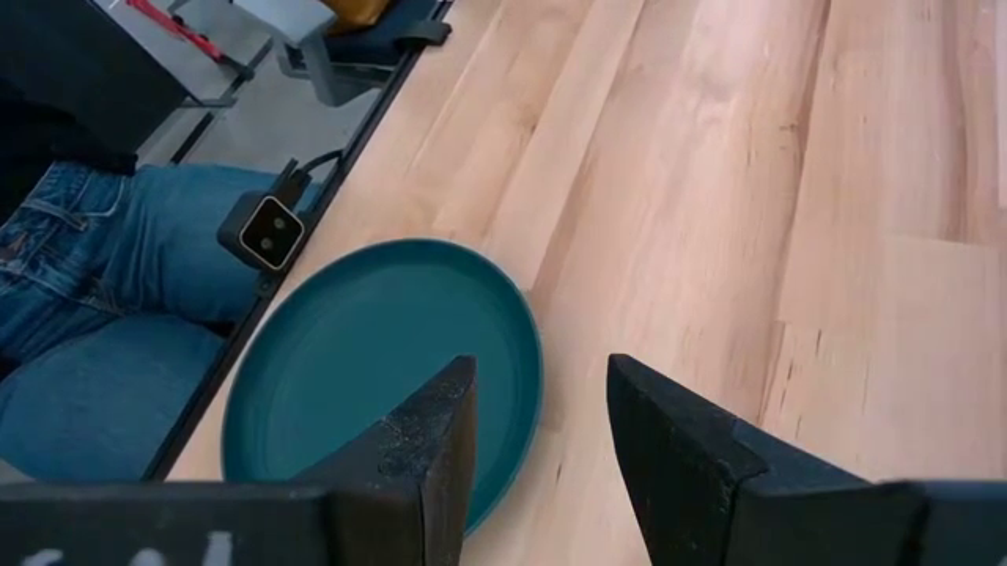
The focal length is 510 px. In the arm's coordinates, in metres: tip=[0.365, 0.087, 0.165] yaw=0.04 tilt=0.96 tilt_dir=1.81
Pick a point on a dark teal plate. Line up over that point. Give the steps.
Dark teal plate: pixel (379, 370)
Going straight down, the gripper lands at: (619, 508)
Offset right in the picture ≈ -0.137 m
Offset up in the picture ≈ 0.086 m
Picture right, in the arm's axes = (cos(yaw), sin(yaw)) = (cos(0.04), sin(0.04)) = (0.999, 0.040)
Picture up, in the arm's axes = (-sin(yaw), cos(yaw)) = (-0.040, 0.999)
Move = offset right × picture right + offset up × picture up = -0.137 × (0.999, 0.040) + 0.086 × (-0.040, 0.999) = (-0.140, 0.080) m
New position = tip + move = (0.365, 0.087) + (-0.140, 0.080) = (0.225, 0.167) m
Length of the move = √((-0.140)² + 0.080²) = 0.161 m
Already lined up (within 0.02 m)? 0.161 ≥ 0.02, so no
